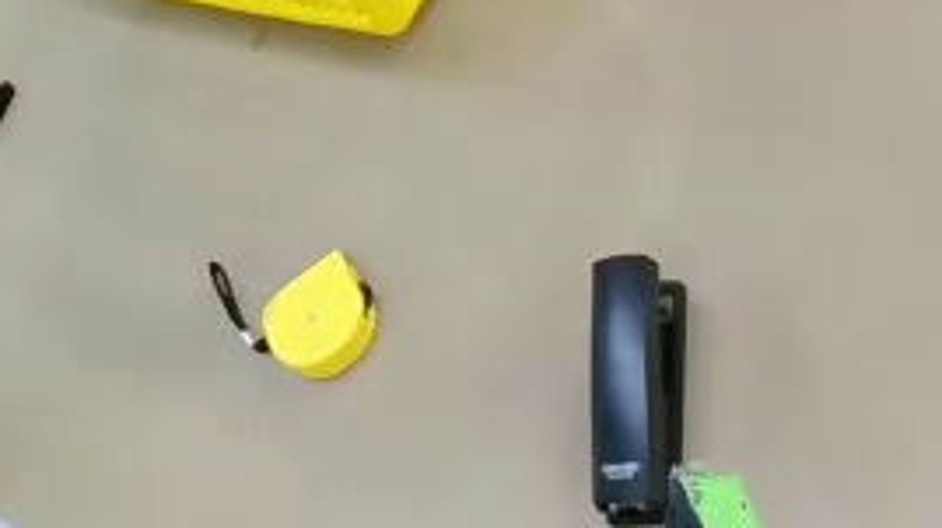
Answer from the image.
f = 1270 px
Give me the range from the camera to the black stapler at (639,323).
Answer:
0.535 m.
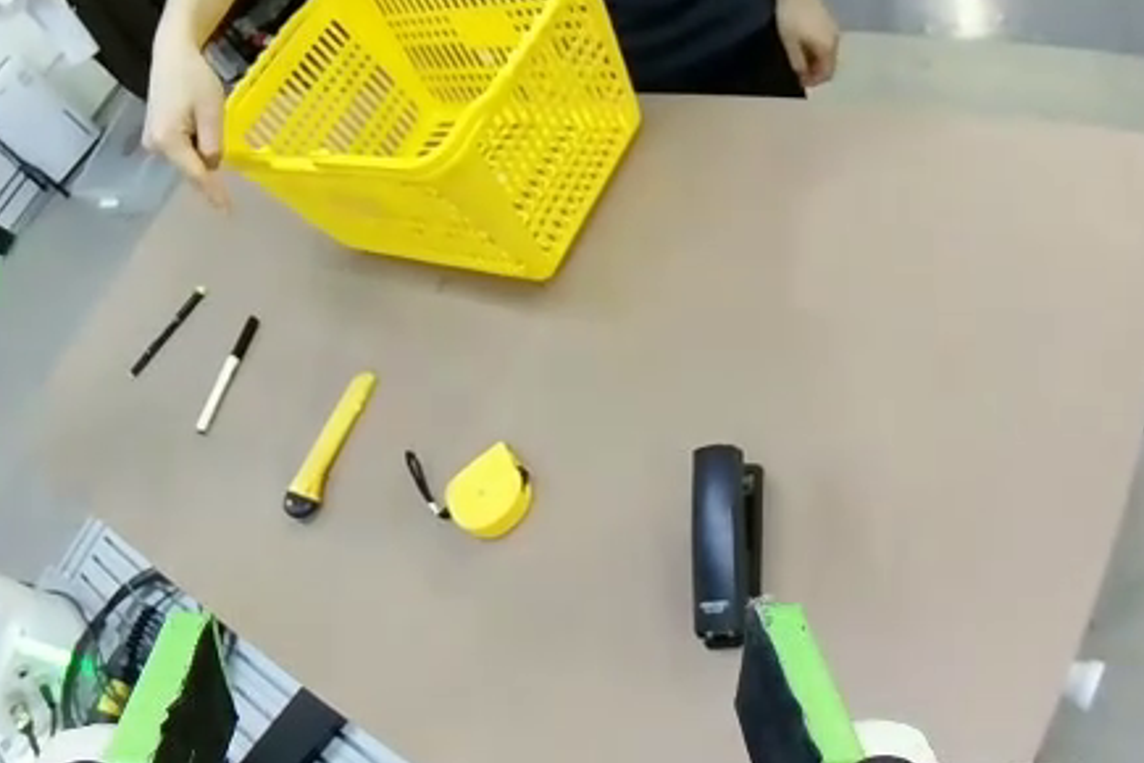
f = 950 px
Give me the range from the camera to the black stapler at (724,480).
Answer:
0.540 m.
